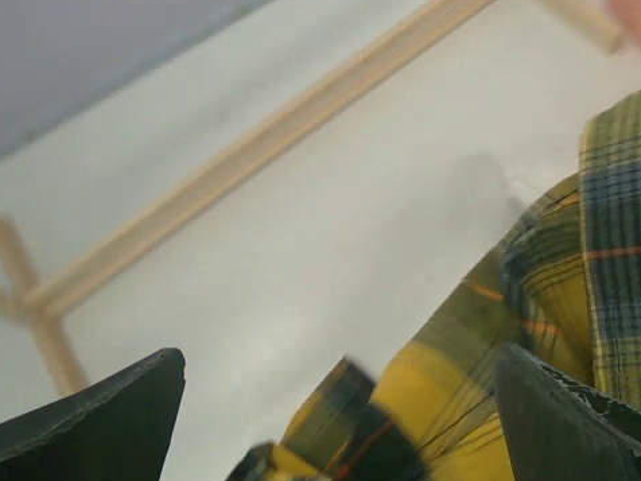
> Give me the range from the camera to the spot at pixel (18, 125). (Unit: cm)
65.5 centimetres
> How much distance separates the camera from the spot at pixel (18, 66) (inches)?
23.7 inches
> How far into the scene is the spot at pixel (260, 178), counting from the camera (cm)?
53.2 centimetres
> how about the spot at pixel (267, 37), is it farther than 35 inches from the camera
No
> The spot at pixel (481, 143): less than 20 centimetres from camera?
No
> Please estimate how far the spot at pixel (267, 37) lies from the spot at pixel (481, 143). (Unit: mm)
281 millimetres
